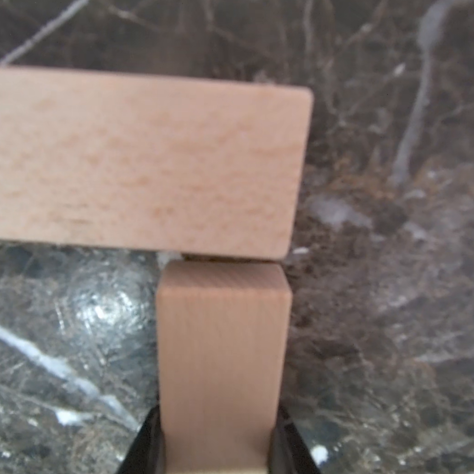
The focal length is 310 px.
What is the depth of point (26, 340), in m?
0.088
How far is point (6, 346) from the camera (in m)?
0.089
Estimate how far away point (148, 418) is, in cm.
8.6
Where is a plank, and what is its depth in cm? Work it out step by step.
Position in the image: (24, 153)
Endpoints: (36, 241), (49, 69)
Apparent span = √((49 − 36)² + (241 − 69)²) = 172 px
Actual span ≈ 3.0 cm
Distance from the camera = focal length × actual span / apparent span = 310 × 3.0 / 172 = 5.4 cm
